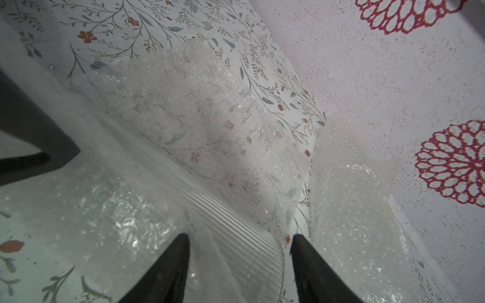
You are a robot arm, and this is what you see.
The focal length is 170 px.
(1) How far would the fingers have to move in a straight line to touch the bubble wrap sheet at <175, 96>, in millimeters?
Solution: 216 millimeters
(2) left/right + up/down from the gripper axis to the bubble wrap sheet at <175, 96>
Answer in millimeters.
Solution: left by 96 millimeters, up by 41 millimeters
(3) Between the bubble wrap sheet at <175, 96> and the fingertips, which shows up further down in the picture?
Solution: the fingertips
